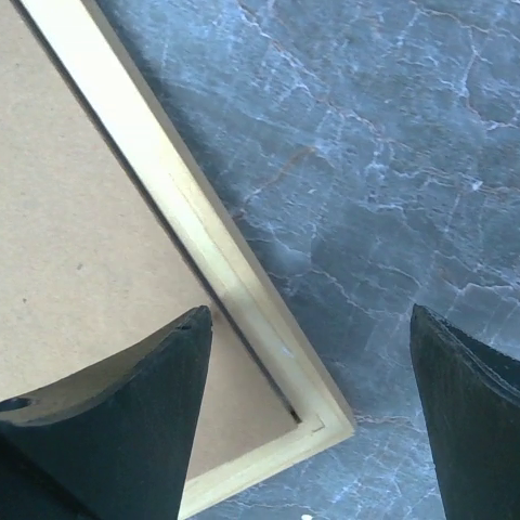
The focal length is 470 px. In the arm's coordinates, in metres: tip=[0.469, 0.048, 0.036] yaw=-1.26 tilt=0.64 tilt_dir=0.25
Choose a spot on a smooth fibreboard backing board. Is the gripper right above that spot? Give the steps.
Smooth fibreboard backing board: pixel (23, 271)
Where the gripper would land: (306, 290)
Error right in the image ≈ -0.096 m
Error up in the image ≈ 0.011 m
Image right, in the arm's axes = (cos(yaw), sin(yaw)) = (cos(-1.26), sin(-1.26)) = (0.306, -0.952)
Image up, in the arm's axes = (-sin(yaw), cos(yaw)) = (0.952, 0.306)
Move = error right × image right + error up × image up = -0.096 × (0.306, -0.952) + 0.011 × (0.952, 0.306) = (-0.019, 0.095) m
New position = tip + move = (0.469, 0.048) + (-0.019, 0.095) = (0.450, 0.143) m
Length of the move = √((-0.019)² + 0.095²) = 0.097 m
Lined up (within 0.02 m)? 0.097 ≥ 0.02, so no
